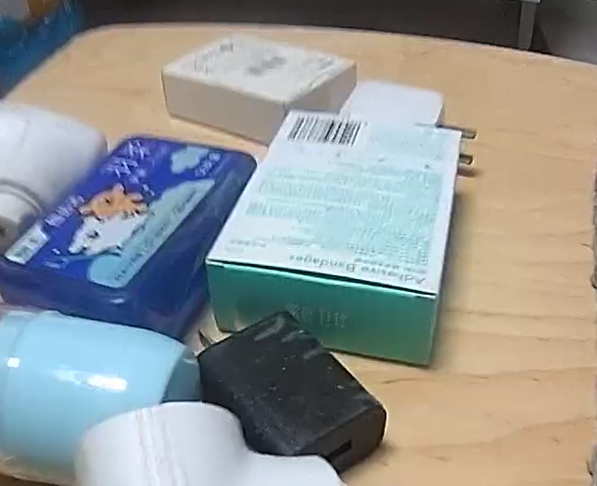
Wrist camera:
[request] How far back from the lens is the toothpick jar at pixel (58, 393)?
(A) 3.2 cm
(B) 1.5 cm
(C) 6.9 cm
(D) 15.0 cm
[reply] (D) 15.0 cm
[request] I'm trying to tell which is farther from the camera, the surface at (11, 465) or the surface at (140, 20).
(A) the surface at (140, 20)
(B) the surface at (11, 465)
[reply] (A) the surface at (140, 20)
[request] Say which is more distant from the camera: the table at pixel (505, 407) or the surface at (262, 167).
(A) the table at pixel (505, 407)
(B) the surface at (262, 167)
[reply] (B) the surface at (262, 167)
